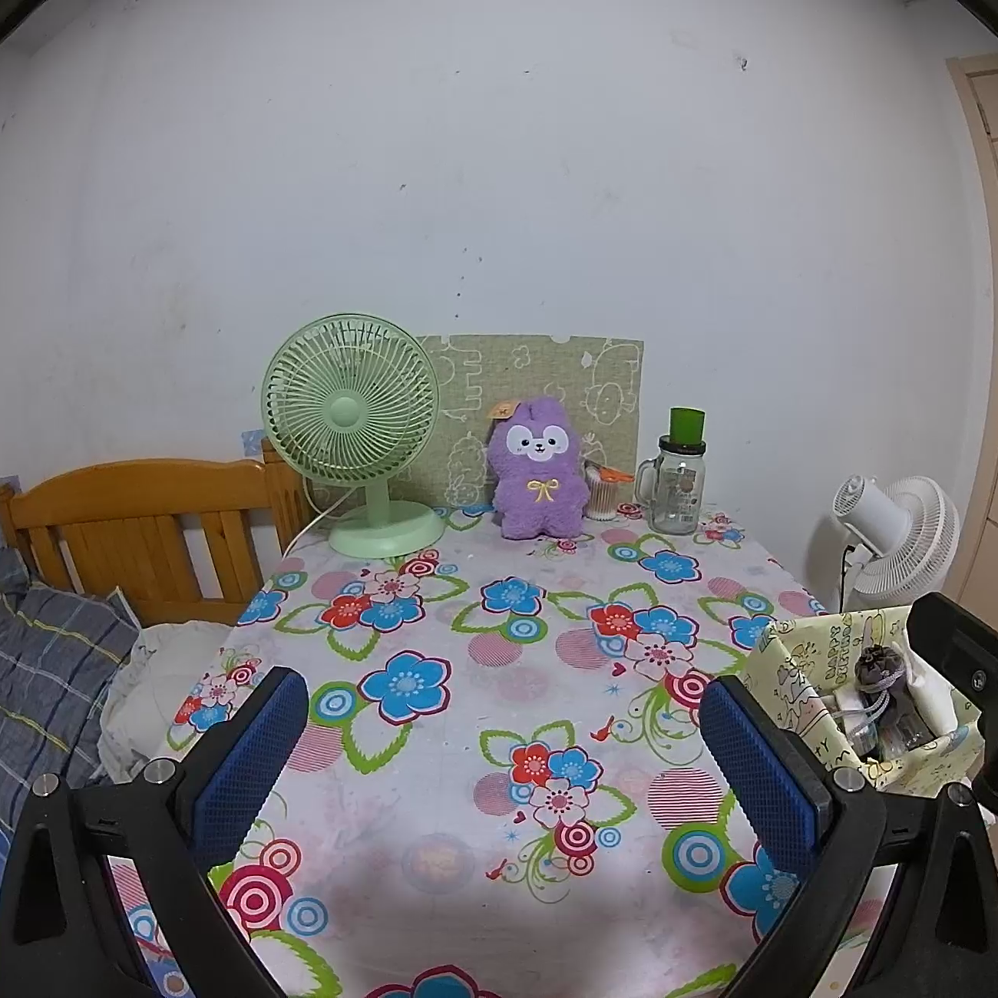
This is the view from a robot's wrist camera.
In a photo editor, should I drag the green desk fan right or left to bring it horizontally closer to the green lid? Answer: right
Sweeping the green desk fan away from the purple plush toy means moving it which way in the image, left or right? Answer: left
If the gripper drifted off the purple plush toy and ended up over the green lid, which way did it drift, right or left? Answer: right
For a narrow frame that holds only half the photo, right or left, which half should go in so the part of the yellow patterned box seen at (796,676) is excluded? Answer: left
